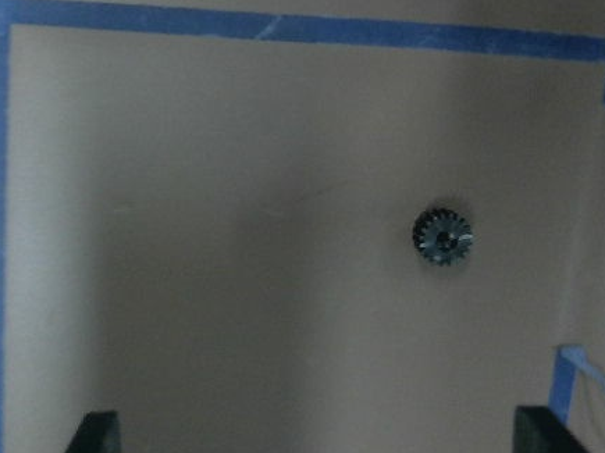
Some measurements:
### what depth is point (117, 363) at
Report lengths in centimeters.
Around 26.6 centimeters

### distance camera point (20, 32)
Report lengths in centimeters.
Around 22.4 centimeters

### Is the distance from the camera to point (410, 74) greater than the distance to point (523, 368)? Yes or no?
No

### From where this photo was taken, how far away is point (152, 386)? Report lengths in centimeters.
Around 27.1 centimeters

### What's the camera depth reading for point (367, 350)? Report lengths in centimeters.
Around 27.5 centimeters

